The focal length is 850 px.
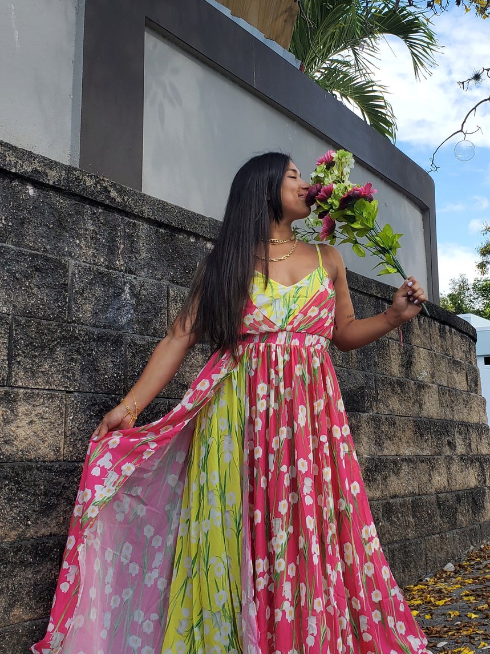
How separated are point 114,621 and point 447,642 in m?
1.53

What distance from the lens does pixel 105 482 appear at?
8.47 ft

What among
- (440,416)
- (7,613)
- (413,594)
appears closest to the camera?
(7,613)

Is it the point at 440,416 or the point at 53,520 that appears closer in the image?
the point at 53,520

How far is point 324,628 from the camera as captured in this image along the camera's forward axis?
2581 millimetres

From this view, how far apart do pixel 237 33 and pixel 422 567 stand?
10.3 feet

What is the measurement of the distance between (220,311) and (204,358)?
82 cm

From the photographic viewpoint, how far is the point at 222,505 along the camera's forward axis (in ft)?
8.94

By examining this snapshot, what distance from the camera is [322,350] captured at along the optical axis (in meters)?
2.85

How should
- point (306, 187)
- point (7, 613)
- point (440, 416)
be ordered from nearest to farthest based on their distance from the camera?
1. point (7, 613)
2. point (306, 187)
3. point (440, 416)

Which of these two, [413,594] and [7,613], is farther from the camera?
[413,594]

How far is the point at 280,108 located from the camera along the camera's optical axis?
186 inches

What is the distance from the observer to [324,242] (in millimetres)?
3049

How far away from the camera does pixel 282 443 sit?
2689 millimetres

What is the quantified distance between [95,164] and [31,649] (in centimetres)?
172

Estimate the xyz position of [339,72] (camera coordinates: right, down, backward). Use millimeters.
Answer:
(988, -2661, -8652)

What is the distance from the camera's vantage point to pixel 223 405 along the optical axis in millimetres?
2797

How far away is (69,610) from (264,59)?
307 centimetres

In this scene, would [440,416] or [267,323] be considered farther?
[440,416]

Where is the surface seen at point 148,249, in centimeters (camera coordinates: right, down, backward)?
(-36, -29, -316)

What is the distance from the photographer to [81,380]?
2796 mm

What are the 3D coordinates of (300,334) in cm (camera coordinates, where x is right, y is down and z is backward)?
(18, 2, -280)

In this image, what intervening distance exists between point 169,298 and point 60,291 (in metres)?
0.60
